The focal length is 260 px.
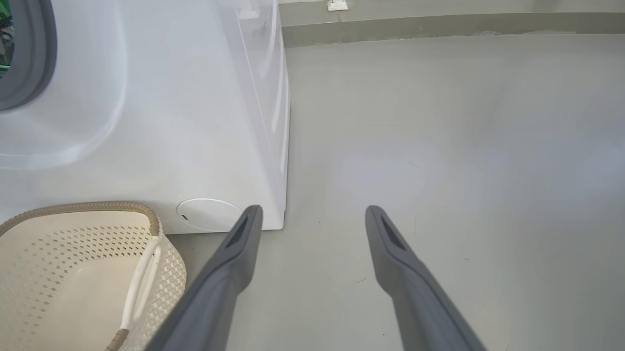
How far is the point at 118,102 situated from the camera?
232 mm

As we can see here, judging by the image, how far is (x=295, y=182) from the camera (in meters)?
0.503

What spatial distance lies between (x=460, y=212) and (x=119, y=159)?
50.6 centimetres

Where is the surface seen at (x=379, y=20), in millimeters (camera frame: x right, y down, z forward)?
(215, -493, 806)

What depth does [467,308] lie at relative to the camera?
348 mm

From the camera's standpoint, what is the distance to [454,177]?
1.607ft

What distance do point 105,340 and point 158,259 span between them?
7.31 inches

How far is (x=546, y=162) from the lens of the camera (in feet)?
1.623

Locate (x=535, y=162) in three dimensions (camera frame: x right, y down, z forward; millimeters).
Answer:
(433, -24, 495)

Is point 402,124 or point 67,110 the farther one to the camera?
point 402,124

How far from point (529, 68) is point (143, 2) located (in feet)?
3.057

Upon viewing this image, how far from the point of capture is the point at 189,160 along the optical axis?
0.286 meters

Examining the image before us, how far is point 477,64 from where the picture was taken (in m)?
0.743

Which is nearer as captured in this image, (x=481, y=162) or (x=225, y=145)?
(x=225, y=145)

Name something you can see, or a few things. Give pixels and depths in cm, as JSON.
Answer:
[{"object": "basket", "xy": [73, 207], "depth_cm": 34.1}, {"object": "kerb", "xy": [442, 20], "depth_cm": 81.3}, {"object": "washing machine", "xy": [178, 113], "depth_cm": 23.6}, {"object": "round cover", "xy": [210, 213], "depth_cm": 37.2}]

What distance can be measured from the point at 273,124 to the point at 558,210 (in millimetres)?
491

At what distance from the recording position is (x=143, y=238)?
1.263 ft

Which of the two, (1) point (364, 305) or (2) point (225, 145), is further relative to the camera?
(1) point (364, 305)
